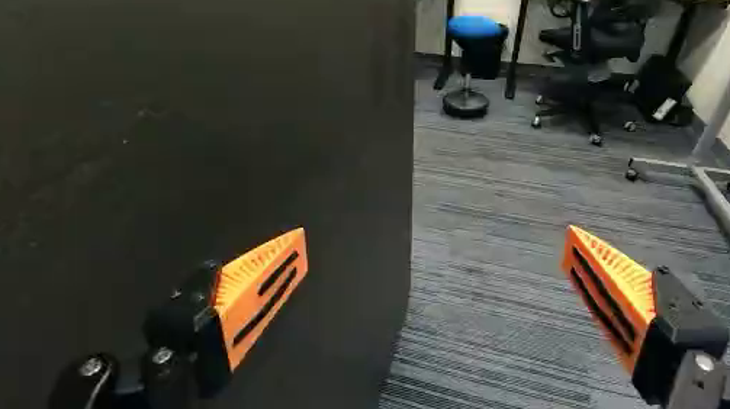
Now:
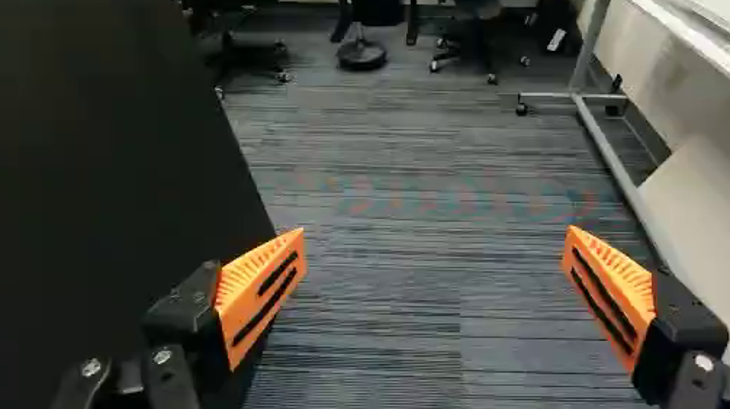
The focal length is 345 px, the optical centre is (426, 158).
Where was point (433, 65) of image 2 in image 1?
[535, 121]
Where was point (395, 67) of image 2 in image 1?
[496, 118]
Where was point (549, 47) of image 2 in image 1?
[655, 115]
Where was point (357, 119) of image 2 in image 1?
[464, 163]
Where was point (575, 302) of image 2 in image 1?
hidden
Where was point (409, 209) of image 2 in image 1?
[523, 260]
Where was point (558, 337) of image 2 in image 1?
out of view
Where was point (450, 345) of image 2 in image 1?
out of view
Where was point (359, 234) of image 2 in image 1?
[473, 276]
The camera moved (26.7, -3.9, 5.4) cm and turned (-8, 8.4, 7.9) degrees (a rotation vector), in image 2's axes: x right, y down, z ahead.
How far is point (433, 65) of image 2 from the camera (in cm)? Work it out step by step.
Same point in image 1: (535, 121)
Lens distortion: small
Without the rotation = (535, 121) rotated by (8, -8.4, -7.9) degrees = (474, 62)
Shift in x = 474 - 433 = 41 px
Pixels from centre = 474 - 426 = 48 px
Depth = (focal length * move right - pixels from centre * move ahead) / shift = (345 * 26.7 - 48 * 5.4) / 41 = (9211.5 - 259.2) / 41 = 8952.3 / 41 = 218.3 cm
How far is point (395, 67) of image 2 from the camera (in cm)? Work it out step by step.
Same point in image 1: (496, 118)
Lens distortion: small
Without the rotation = (496, 118) rotated by (8, -8.4, -7.9) degrees = (436, 63)
Shift in x = 436 - 395 = 41 px
Pixels from centre = 436 - 426 = 10 px
Depth = (focal length * move right - pixels from centre * move ahead) / shift = (345 * 26.7 - 10 * 5.4) / 41 = (9211.5 - 54) / 41 = 9157.5 / 41 = 223.4 cm
